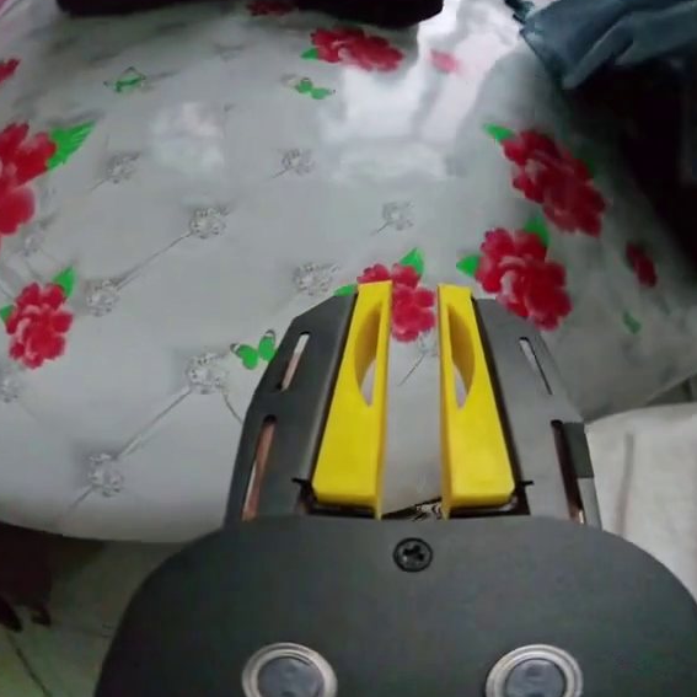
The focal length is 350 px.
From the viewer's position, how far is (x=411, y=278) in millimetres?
355

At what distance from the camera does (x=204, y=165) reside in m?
0.34

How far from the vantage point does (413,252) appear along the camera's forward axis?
0.36 metres

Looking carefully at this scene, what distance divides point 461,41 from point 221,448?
30.61 inches

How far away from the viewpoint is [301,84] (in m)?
0.39

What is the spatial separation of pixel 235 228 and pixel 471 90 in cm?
45.4

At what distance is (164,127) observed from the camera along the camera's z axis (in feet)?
1.11

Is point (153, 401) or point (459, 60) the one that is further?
point (459, 60)

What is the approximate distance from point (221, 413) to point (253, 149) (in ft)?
0.94

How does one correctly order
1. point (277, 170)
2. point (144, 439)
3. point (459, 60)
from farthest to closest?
point (459, 60) > point (277, 170) > point (144, 439)

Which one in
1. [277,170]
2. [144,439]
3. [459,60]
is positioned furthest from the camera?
[459,60]

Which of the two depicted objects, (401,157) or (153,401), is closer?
(153,401)

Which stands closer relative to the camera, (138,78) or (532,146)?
(138,78)

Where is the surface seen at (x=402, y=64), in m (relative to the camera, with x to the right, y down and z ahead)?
(0.067, -0.451, 0.429)

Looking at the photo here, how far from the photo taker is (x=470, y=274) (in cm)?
36.9

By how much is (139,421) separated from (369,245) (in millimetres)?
280

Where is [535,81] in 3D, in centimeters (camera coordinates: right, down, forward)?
(36.5, -54.1, 49.3)

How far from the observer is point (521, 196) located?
16.20 inches

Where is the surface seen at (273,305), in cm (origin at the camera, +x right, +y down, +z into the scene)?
(-7.1, -3.9, 32.4)

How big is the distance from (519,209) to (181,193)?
1.391 ft

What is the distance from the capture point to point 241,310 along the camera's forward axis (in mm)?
318

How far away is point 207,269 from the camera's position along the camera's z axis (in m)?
0.32

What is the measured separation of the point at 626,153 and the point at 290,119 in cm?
70.0
